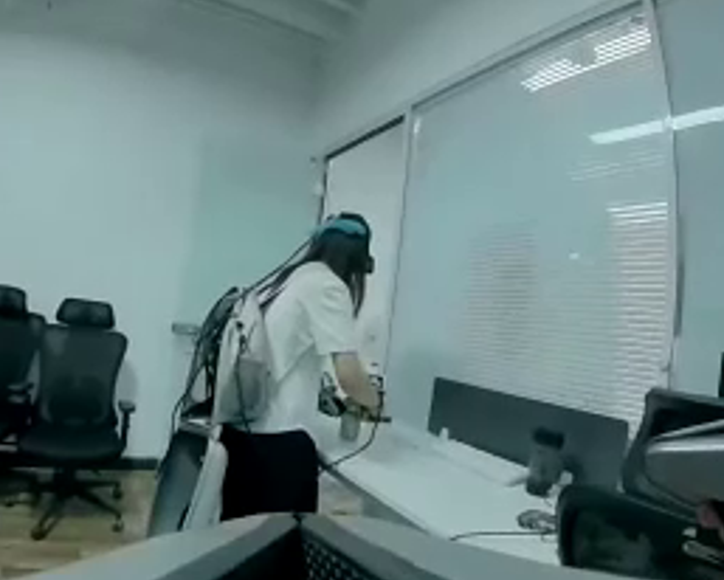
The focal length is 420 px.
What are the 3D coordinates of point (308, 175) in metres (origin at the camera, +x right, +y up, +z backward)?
(-0.391, 0.861, -3.122)

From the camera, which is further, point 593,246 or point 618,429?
point 593,246

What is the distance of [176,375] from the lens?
8.410 ft

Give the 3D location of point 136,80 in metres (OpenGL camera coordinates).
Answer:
(-1.483, 1.444, -2.471)

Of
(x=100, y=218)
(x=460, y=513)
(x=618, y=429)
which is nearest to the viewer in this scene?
(x=460, y=513)

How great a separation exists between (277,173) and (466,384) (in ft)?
6.852

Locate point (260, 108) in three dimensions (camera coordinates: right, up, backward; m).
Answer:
(-0.725, 1.353, -2.954)

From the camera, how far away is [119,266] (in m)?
2.406

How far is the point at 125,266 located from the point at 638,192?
264.1 centimetres

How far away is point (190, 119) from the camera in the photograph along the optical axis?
8.763 ft

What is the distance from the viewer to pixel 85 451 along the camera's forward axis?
5.517ft

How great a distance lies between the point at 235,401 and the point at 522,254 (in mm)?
1142

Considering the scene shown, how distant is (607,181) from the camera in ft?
4.351

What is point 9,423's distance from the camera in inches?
65.52

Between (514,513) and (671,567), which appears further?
(514,513)

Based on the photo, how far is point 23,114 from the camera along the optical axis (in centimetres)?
206.4

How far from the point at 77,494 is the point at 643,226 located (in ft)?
9.021

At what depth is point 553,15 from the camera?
60.42 inches

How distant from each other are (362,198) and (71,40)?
7.299 ft

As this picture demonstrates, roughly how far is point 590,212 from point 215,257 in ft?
7.259

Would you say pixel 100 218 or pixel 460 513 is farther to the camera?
pixel 100 218

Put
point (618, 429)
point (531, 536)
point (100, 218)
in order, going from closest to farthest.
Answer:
point (531, 536)
point (618, 429)
point (100, 218)

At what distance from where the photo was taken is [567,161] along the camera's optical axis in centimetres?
145.7
